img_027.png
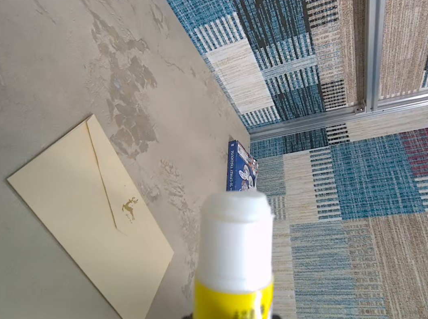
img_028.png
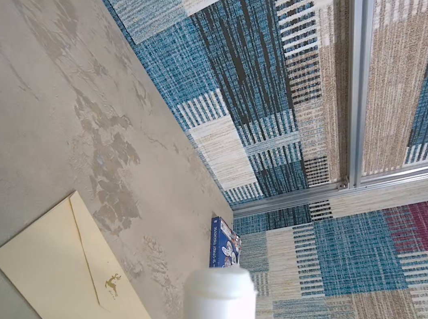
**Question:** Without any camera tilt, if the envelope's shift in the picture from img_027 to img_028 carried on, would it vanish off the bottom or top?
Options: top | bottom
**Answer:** bottom

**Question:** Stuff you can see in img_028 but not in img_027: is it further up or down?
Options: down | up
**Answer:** up

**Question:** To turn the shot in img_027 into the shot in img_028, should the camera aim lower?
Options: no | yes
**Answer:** no

